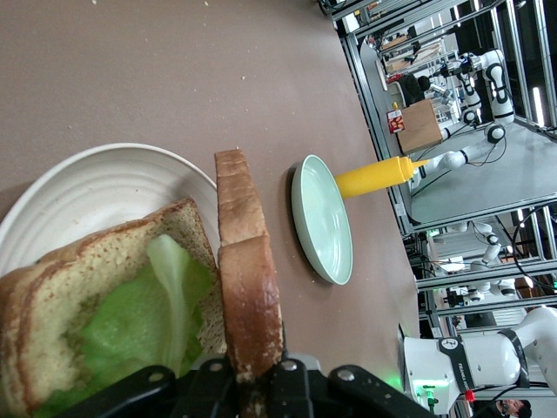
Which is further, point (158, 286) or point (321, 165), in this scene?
point (321, 165)

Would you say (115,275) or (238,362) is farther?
(115,275)

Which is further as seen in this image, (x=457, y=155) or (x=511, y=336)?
(x=457, y=155)

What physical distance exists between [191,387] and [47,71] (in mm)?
195

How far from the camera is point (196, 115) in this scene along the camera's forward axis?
1.031 feet

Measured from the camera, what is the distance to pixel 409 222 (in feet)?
7.017

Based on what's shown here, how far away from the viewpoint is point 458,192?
7.925ft

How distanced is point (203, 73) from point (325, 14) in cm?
97.8

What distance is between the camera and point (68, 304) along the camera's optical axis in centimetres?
14.9

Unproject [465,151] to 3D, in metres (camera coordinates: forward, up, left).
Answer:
(2.454, 0.452, -1.346)

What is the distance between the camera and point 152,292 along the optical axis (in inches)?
6.91

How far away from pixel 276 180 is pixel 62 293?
12.36 inches

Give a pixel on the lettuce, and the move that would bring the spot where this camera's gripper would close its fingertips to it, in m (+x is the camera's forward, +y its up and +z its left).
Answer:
(144, 323), offset (0.000, 0.008, 0.057)

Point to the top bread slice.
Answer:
(246,279)

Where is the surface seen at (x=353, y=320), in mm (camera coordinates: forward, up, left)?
(589, -188, -126)

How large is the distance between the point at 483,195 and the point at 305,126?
211.9cm

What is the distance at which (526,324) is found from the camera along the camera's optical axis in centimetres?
80.5

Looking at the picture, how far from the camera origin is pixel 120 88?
23.9cm

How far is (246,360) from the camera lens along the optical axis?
0.111 meters
